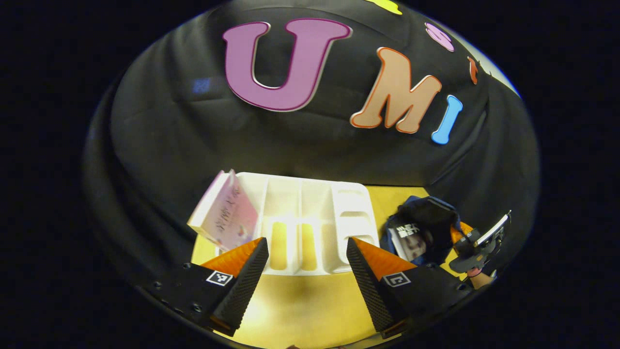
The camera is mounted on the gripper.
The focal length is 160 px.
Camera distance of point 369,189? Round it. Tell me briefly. Its depth is about 70 centimeters.
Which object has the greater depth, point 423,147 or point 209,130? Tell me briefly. It's point 423,147.
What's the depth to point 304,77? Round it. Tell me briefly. Looks like 28 centimeters.
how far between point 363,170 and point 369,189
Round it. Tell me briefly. Roughly 15 centimeters in a straight line.
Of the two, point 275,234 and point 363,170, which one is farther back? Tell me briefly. Point 363,170 is further away.
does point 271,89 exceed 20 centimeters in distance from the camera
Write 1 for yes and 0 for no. 1
